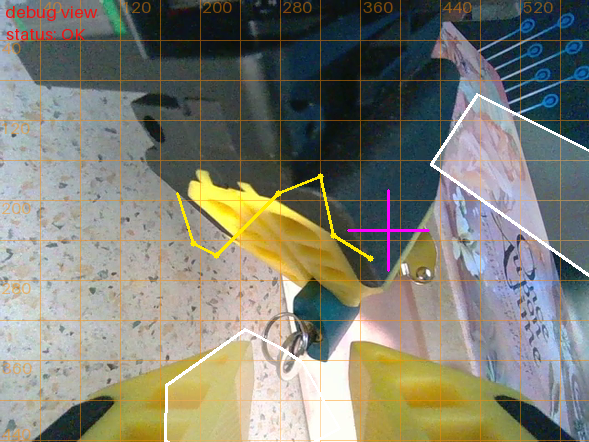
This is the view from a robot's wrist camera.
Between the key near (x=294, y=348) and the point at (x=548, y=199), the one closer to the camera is the key near (x=294, y=348).
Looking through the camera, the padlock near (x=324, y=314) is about 99 mm away.
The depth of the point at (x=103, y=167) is 132 mm.
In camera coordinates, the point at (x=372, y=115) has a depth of 67 mm.
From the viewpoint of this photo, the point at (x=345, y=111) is 65 mm away.
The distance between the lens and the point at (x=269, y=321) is 169 mm.
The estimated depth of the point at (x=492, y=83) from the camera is 236 mm.
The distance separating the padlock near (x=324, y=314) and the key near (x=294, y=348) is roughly 14 mm.
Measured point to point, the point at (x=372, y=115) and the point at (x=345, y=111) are 6 mm apart.
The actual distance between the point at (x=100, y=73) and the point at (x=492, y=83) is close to 248 mm.
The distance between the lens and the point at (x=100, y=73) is 61 mm.
